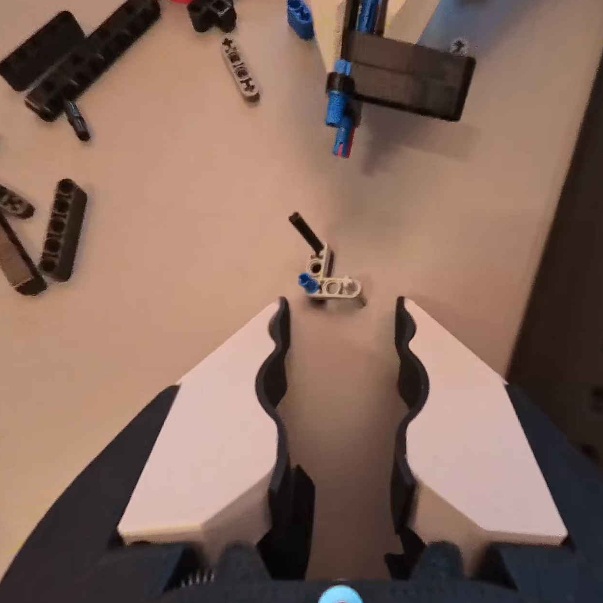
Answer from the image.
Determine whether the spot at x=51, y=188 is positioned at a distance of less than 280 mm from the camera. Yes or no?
Yes.
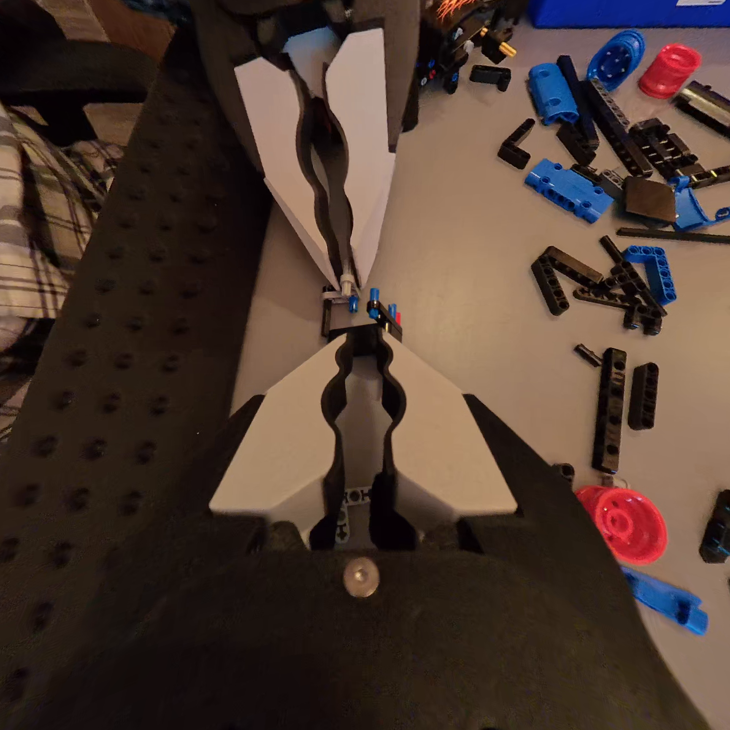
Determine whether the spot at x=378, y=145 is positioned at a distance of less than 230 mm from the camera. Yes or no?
Yes.
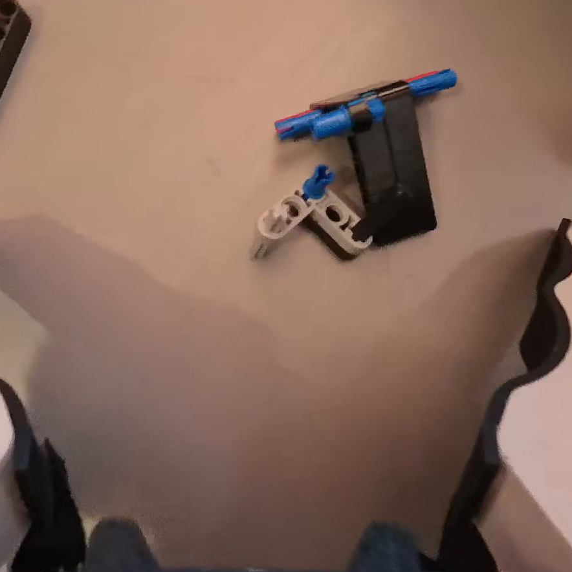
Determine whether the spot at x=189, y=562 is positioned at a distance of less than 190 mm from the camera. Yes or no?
Yes.
